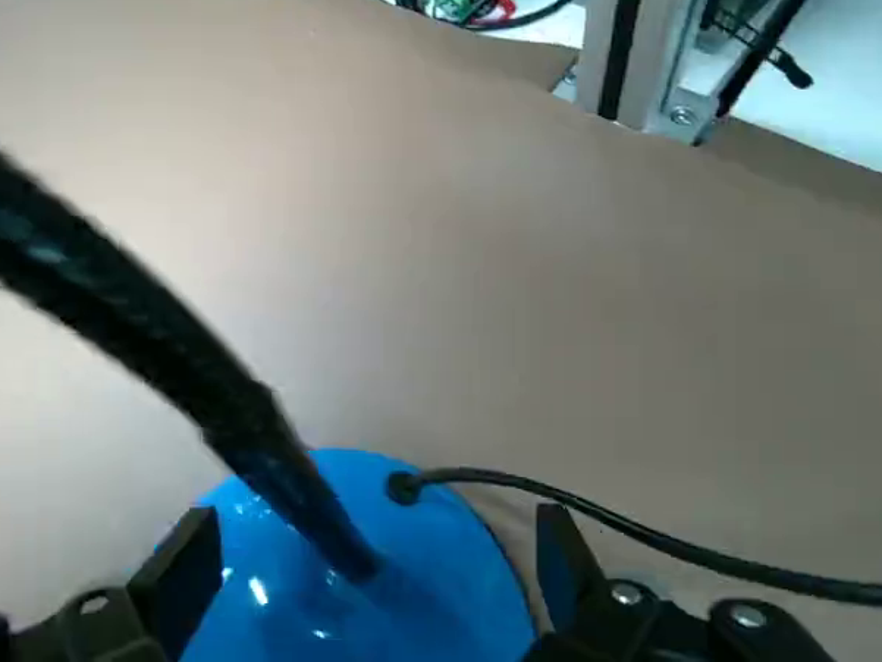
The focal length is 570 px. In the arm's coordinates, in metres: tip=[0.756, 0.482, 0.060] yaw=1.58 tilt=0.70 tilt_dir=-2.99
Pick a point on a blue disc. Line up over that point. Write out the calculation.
Blue disc: at (442, 589)
Spot straight below the gripper: (395, 528)
Error right in the image ~ 0.014 m
Error up in the image ~ -0.017 m
Image right, in the arm's axes = (cos(yaw), sin(yaw)) = (cos(1.58), sin(1.58)) = (-0.009, 1.000)
Image up, in the arm's axes = (-sin(yaw), cos(yaw)) = (-1.000, -0.009)
Move = error right * image right + error up * image up = 0.014 * (-0.009, 1.000) + (-0.017) * (-1.000, -0.009) = (0.017, 0.014) m
Target = tip + move = (0.756, 0.482) + (0.017, 0.014) = (0.773, 0.496) m
Distance to move = sqrt(0.017**2 + 0.014**2) = 0.022 m
Lined up already (within 0.02 m)? 0.022 >= 0.02, so no
